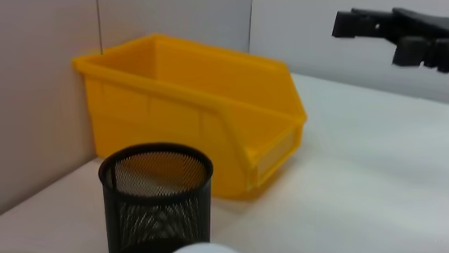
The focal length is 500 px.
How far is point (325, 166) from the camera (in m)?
0.600
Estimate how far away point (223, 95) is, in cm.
60.5
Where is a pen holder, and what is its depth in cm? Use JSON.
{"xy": [156, 212], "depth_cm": 33.9}
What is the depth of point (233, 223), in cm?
48.7
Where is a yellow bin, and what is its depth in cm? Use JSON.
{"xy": [197, 114], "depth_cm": 47.4}
